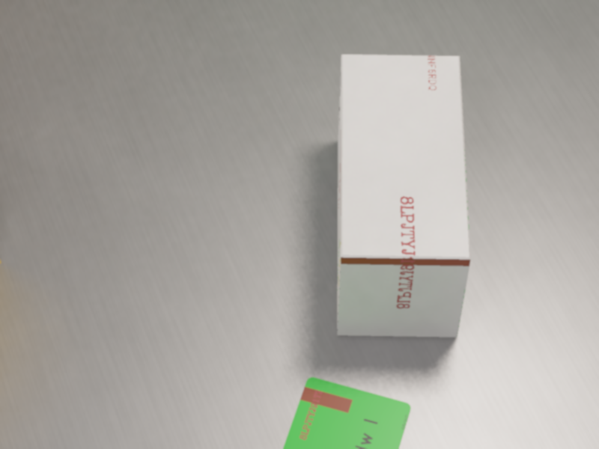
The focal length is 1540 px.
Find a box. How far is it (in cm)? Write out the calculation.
Position in the image: (401, 197)
Edges: (403, 335), (404, 55)
Apparent size = √((404 − 403)² + (335 − 55)²) = 280 px
Actual size ≈ 14.4 cm
Distance = focal length × actual size / apparent size = 1540 × 14.4 / 280 = 79.2 cm
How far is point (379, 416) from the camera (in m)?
0.762
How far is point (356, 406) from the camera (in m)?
0.765
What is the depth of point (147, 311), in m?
0.797
